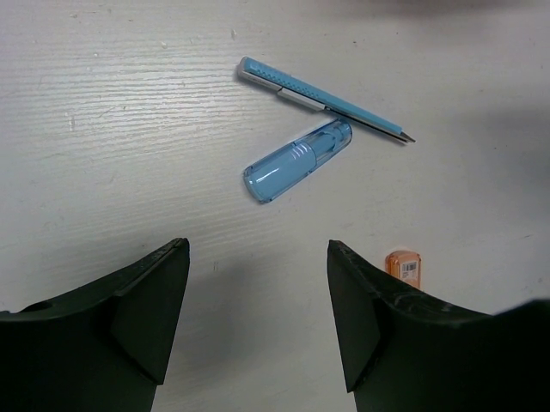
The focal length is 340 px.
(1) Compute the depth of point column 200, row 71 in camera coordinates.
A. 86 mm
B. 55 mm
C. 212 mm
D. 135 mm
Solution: C. 212 mm
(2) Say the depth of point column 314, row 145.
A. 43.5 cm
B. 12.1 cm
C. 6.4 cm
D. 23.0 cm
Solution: D. 23.0 cm
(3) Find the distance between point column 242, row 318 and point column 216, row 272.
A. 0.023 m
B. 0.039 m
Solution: B. 0.039 m
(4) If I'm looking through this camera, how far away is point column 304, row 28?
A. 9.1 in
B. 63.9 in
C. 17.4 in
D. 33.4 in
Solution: A. 9.1 in
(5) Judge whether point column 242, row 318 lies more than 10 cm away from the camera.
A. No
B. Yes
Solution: B. Yes
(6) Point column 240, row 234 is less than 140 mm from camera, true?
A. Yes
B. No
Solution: B. No
